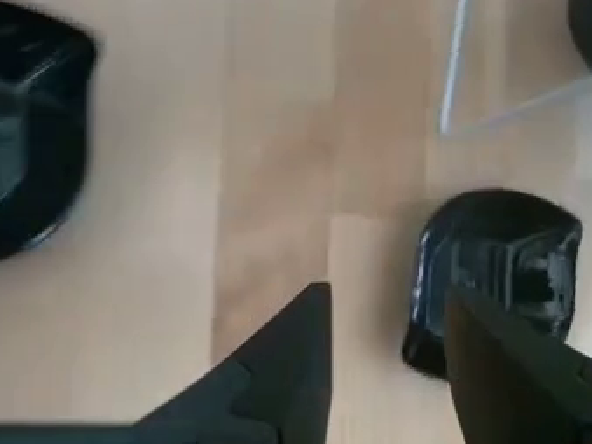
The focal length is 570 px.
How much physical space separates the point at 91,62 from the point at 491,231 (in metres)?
0.172

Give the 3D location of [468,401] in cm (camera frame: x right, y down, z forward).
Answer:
(2.7, 2.8, 8.8)

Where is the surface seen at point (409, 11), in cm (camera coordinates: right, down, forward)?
(5.3, -9.8, 26.3)

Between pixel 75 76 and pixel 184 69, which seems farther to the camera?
pixel 184 69

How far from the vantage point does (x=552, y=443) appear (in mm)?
61

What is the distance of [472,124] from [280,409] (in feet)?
0.773

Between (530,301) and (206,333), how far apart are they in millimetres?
141

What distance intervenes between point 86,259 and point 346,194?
0.350 ft

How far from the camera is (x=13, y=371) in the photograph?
19.6 centimetres

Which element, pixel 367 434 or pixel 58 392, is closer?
pixel 58 392

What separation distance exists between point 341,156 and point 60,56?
0.375 feet

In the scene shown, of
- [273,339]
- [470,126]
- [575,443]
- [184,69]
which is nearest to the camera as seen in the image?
[575,443]

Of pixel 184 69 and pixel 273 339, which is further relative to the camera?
pixel 184 69

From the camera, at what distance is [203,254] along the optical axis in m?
0.222

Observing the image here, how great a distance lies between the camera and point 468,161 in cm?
26.8

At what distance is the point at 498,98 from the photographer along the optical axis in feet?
0.910

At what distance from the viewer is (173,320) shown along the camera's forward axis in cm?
21.6

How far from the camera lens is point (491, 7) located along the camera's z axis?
11.02 inches

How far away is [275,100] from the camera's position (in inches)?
9.32

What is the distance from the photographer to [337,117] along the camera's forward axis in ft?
0.808

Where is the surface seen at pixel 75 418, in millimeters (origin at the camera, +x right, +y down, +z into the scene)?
(-76, 68, 202)

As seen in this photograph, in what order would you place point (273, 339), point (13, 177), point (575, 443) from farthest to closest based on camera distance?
point (13, 177) → point (273, 339) → point (575, 443)

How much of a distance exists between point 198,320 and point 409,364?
0.086m
